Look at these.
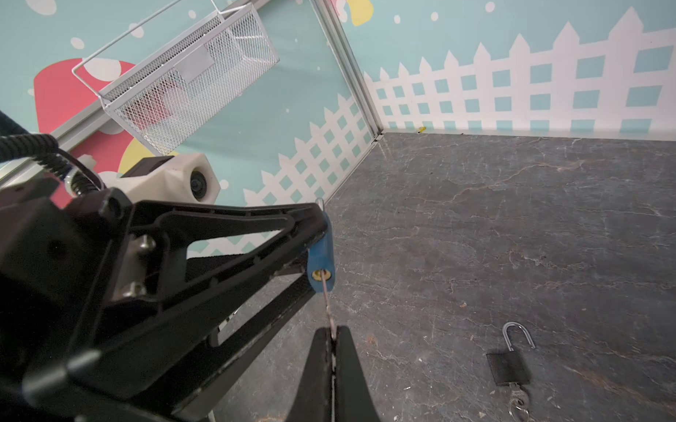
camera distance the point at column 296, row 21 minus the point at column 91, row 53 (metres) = 0.189
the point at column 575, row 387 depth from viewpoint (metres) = 0.252
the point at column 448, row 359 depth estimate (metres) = 0.314
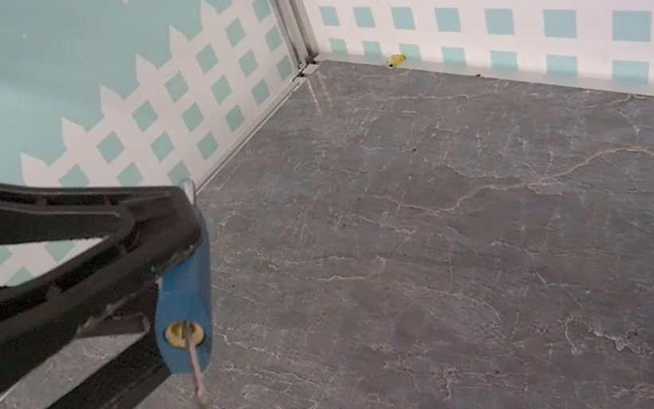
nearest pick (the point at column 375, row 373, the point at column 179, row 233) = point at column 179, row 233
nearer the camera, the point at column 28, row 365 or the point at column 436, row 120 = point at column 28, row 365
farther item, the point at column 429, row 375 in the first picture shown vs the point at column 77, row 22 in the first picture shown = point at column 77, row 22 in the first picture shown
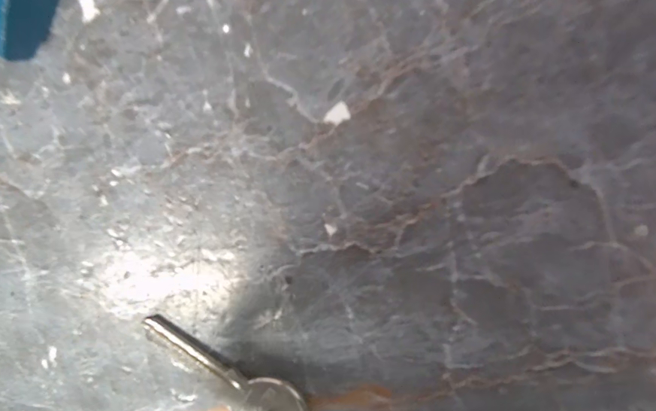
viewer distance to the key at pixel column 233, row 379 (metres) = 0.112
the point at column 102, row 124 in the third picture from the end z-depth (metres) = 0.394
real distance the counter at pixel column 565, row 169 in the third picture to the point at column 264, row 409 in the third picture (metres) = 0.075
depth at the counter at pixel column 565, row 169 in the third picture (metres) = 0.092
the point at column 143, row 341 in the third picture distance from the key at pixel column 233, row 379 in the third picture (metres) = 0.023
